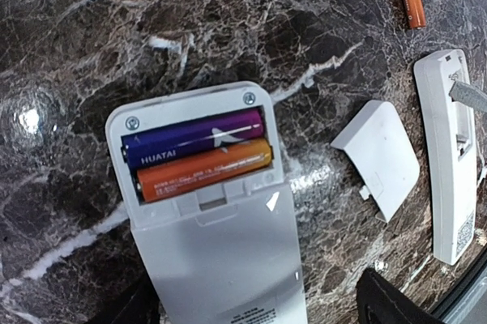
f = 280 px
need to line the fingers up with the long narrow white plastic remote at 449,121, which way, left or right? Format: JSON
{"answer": "right"}
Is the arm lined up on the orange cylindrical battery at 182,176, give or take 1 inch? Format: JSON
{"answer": false}
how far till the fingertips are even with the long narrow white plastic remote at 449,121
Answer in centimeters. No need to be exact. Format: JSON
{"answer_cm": 5}
